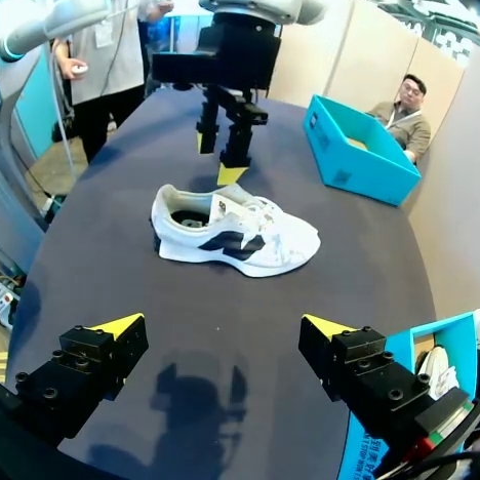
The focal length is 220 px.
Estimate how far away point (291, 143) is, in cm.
61.8
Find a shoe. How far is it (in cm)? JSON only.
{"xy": [236, 232], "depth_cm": 30.8}
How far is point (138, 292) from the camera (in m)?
0.329
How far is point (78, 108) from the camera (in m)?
0.735
